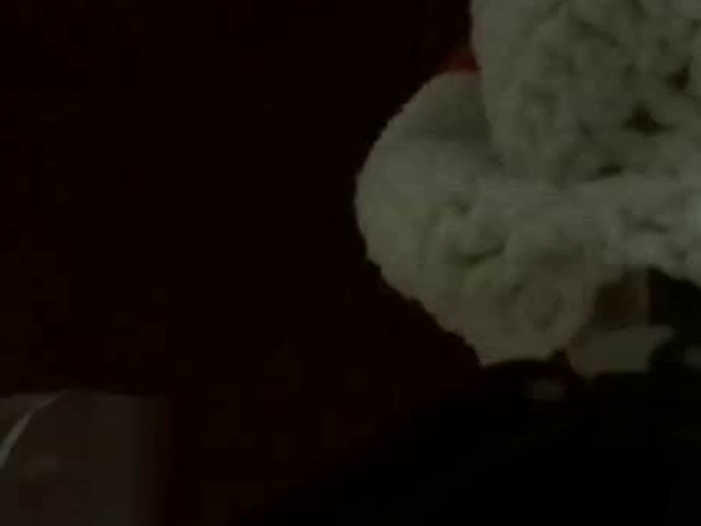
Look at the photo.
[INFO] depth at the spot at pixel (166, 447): 30 cm
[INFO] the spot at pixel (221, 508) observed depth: 29 cm
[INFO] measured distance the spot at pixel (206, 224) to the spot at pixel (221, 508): 7 cm
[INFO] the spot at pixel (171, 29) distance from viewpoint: 27 cm
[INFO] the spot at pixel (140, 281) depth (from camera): 29 cm
